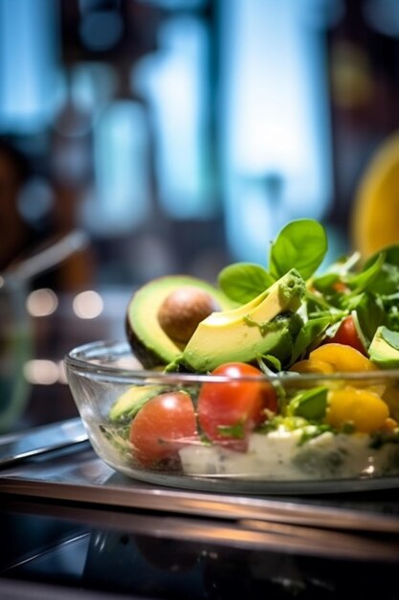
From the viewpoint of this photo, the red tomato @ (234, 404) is 0.832 m away.
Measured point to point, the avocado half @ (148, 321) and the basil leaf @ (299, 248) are 0.120 m apart.
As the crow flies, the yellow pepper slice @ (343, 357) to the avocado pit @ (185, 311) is 0.137 m.
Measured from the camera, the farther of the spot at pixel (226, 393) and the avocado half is the avocado half.
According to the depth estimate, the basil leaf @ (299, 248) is 0.952 m from the camera.
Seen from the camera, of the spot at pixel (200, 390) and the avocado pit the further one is the avocado pit.
